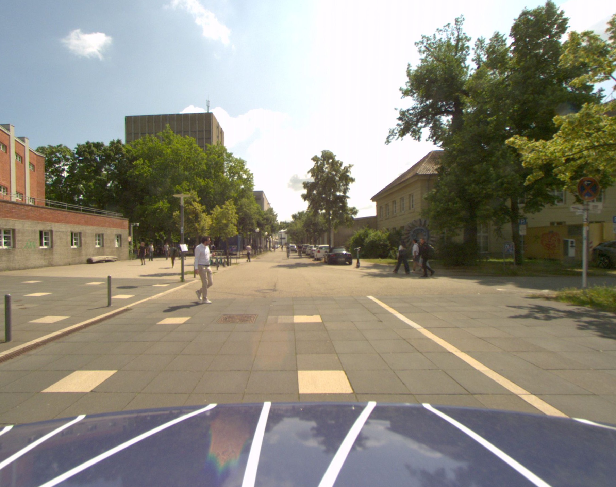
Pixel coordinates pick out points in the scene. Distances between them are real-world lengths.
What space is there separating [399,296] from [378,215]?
35.9 metres

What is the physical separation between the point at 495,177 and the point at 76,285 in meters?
20.2

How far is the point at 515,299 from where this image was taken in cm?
950

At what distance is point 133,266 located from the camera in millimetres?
21733

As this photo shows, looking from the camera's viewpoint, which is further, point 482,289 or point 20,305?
point 482,289

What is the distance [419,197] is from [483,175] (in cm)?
1311

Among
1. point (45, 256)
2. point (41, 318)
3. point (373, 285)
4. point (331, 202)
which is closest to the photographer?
point (41, 318)

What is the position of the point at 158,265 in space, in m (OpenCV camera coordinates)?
(-12.30, 1.77, 23.82)

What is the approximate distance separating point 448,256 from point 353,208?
9.67 meters

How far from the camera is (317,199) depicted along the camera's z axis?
25.0 metres

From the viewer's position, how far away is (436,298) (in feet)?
31.2

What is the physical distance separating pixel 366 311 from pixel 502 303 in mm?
3852

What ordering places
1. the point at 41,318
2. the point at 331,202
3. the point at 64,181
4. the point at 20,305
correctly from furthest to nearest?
the point at 64,181 → the point at 331,202 → the point at 20,305 → the point at 41,318

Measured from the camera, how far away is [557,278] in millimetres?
16390

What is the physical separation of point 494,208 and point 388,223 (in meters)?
22.4

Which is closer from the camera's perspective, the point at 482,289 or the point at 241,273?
the point at 482,289

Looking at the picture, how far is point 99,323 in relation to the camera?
21.1ft

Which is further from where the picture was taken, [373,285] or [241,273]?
[241,273]

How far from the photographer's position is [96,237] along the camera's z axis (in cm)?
2397

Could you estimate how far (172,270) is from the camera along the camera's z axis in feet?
64.7

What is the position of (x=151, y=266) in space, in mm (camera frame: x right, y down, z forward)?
(-11797, 1756, 21837)

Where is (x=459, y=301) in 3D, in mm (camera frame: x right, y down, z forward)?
(4095, 1605, 9206)

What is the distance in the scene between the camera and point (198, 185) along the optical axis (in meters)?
42.6
